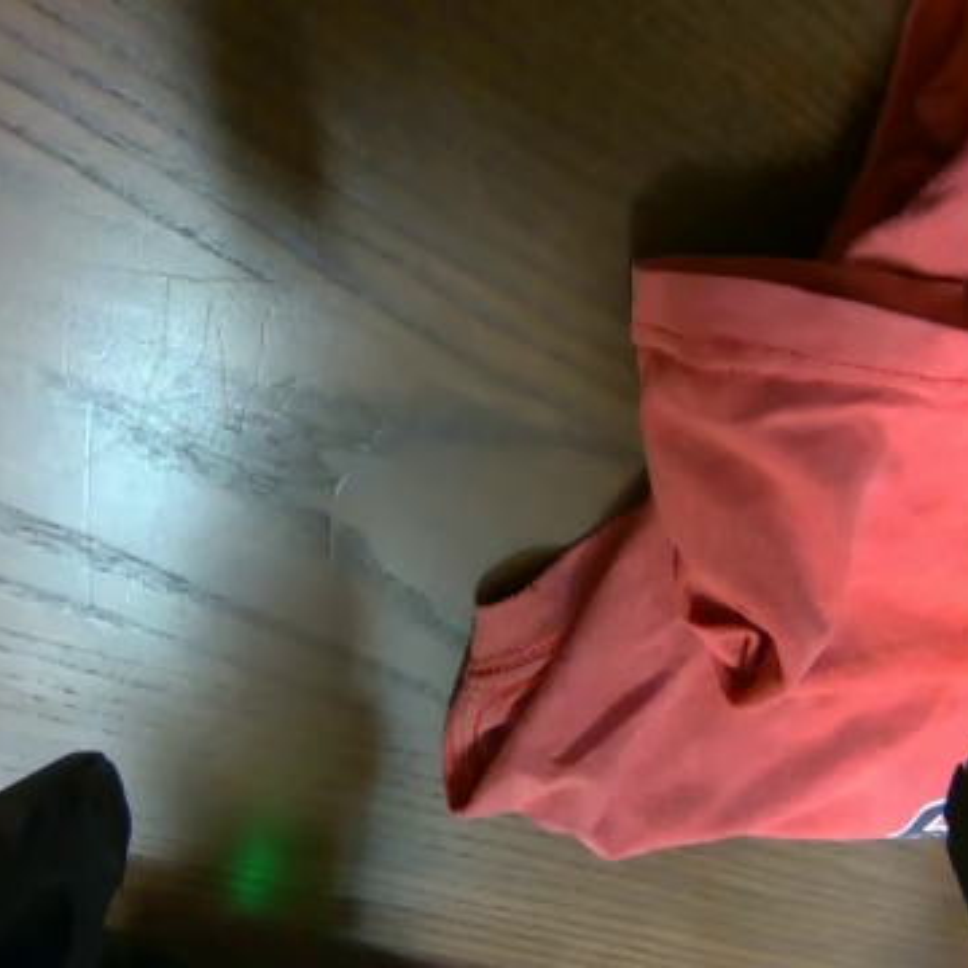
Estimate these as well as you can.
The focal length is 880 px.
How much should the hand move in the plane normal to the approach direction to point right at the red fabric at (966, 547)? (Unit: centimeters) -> Right by 11.2 centimetres and down by 4.2 centimetres
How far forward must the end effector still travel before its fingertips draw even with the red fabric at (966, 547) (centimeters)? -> 12.6 centimetres
